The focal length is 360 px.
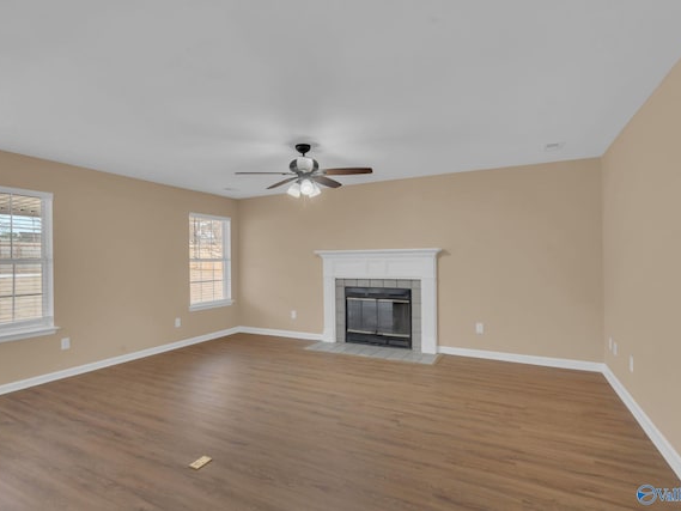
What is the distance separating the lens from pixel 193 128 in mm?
3125

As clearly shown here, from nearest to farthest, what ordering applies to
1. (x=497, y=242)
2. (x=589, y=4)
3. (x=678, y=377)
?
(x=589, y=4) → (x=678, y=377) → (x=497, y=242)

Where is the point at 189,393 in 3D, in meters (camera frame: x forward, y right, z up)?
(3.59, -1.52, -1.38)

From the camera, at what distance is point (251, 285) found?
6481mm

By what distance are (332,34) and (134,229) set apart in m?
4.14

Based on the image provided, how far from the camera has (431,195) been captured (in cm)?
510

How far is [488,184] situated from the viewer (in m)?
4.78

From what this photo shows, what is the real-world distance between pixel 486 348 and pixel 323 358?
6.98 ft

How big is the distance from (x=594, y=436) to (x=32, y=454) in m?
4.03

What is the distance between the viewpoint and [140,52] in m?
1.98

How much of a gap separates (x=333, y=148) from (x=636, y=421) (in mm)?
3509

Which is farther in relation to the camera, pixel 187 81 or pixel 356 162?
pixel 356 162

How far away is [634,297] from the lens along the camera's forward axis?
3092 mm

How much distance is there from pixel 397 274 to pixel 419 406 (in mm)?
2241

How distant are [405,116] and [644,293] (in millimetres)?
2280

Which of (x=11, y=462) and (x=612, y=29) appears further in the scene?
(x=11, y=462)

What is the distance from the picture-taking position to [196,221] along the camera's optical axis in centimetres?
594

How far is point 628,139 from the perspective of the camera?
320 centimetres

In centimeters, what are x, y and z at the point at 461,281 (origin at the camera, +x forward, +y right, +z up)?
(494, 161, -35)

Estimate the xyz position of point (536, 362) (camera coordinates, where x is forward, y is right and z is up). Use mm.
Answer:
(4551, 2392, -1303)

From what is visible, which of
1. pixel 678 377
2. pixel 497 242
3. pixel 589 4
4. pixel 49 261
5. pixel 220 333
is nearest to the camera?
pixel 589 4

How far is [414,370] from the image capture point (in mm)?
4350
